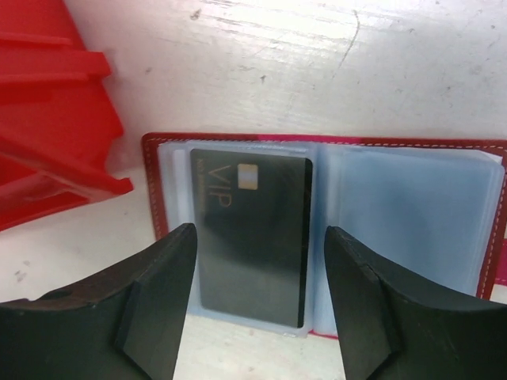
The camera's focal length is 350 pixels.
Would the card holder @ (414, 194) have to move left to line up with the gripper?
yes

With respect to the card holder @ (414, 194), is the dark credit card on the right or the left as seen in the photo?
left

